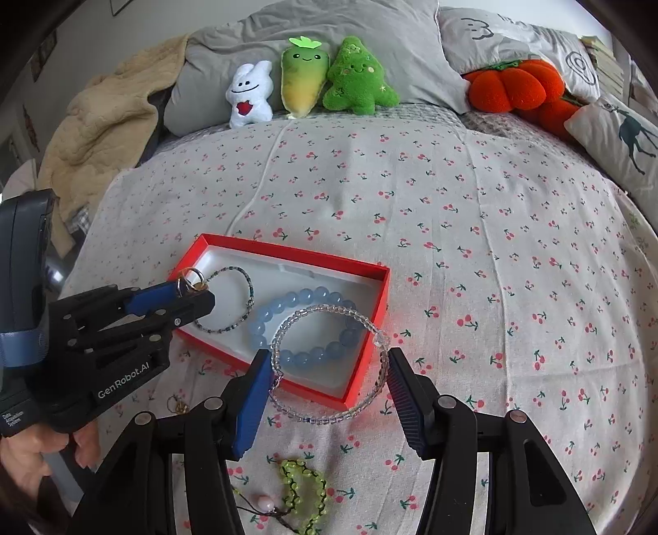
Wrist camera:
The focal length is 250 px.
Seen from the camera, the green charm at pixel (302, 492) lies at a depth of 13cm.
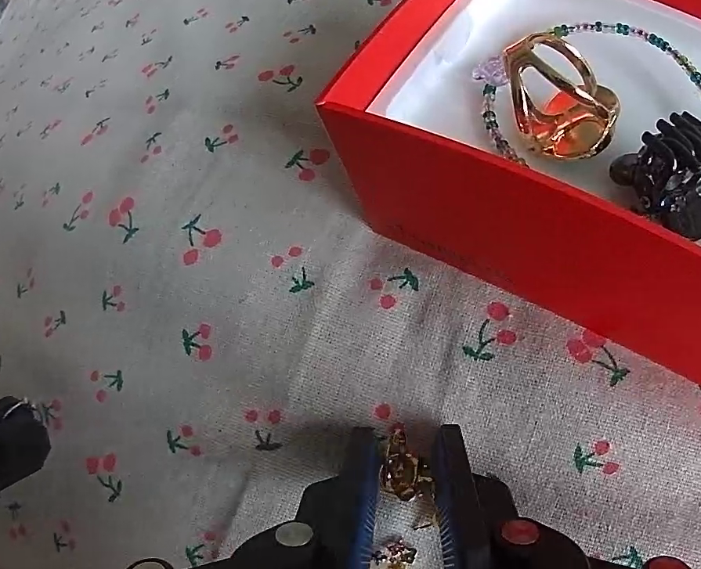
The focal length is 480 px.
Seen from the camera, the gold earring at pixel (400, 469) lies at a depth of 11cm.
